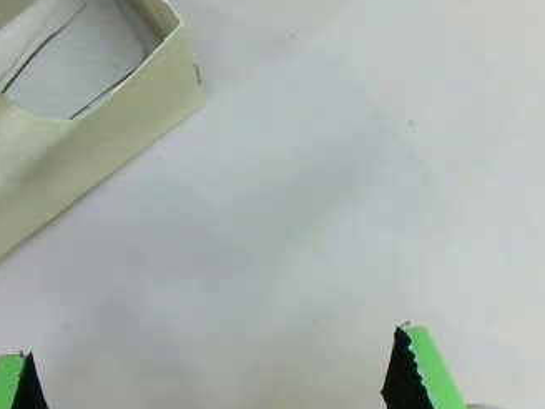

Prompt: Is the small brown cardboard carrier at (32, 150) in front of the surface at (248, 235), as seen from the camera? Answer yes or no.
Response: Yes

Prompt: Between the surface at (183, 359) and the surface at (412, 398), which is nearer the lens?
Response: The surface at (412, 398)

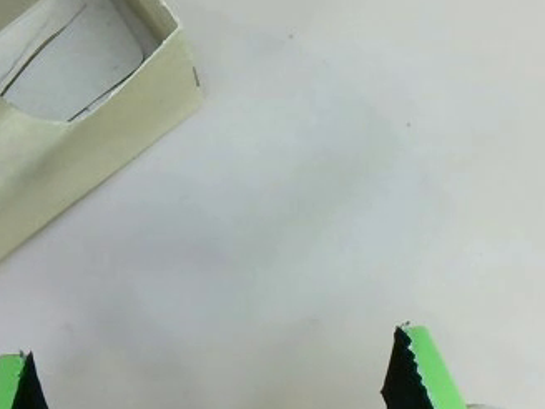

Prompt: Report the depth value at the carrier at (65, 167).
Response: 19.0 cm

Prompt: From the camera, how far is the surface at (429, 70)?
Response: 24.3 cm

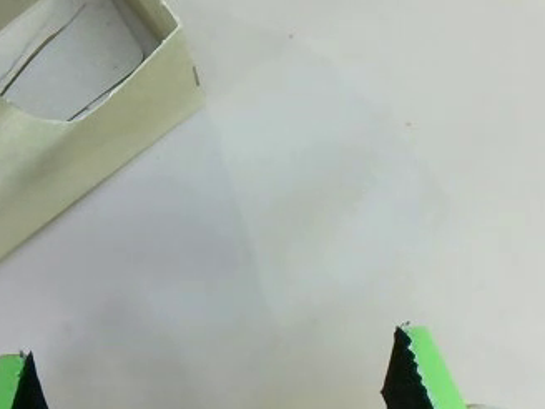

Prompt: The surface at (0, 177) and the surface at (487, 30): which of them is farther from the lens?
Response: The surface at (487, 30)

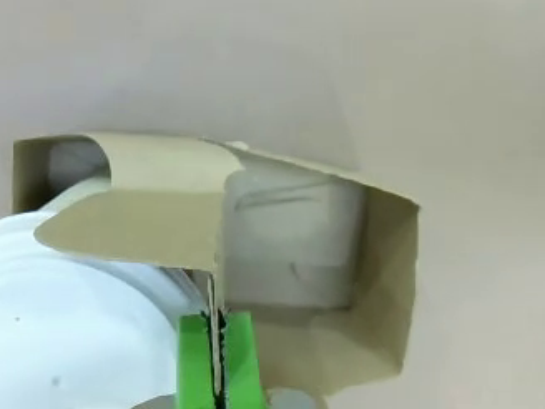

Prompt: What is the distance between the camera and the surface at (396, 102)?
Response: 35.3 cm

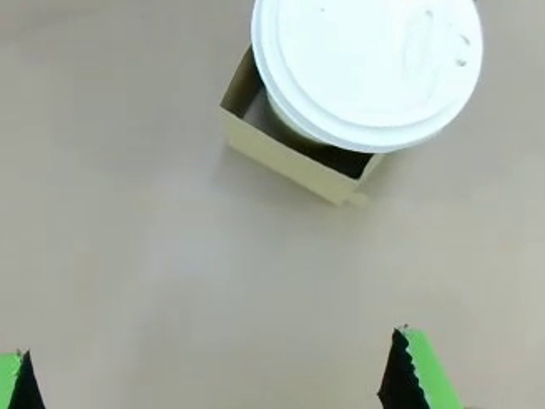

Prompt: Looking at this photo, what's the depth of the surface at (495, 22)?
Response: 40.5 cm

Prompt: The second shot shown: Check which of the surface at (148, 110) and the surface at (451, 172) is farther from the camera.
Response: The surface at (451, 172)

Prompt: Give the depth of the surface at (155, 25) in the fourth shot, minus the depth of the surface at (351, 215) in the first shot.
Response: 8.0 cm

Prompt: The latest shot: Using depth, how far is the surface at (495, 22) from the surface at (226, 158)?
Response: 21.9 cm

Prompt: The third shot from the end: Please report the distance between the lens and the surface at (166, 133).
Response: 24.0 cm

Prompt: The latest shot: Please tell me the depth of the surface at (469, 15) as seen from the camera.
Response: 24.5 cm

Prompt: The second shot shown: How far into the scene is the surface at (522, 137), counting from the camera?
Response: 24.2 cm

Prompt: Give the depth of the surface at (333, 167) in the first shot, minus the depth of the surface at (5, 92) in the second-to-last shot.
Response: -6.4 cm

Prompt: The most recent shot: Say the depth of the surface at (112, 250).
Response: 38.1 cm

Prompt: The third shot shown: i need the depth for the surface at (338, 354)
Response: 23.5 cm

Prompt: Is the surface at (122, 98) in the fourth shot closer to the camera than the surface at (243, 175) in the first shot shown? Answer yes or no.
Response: No

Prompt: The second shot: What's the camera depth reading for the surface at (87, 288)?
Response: 23.5 cm

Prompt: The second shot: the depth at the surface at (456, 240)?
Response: 23.9 cm

